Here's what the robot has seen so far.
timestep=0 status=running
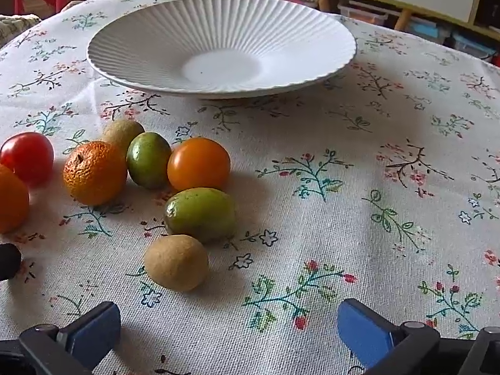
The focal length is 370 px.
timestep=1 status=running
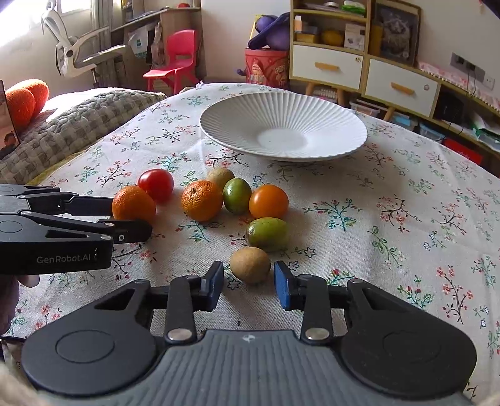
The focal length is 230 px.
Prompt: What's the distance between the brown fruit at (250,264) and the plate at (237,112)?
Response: 24.6 centimeters

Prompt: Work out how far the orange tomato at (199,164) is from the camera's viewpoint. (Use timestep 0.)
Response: 18.8 centimeters

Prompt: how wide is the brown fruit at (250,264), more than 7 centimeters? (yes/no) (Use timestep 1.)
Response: no

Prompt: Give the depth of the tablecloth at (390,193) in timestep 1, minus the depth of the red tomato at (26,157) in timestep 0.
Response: 3.3 centimeters

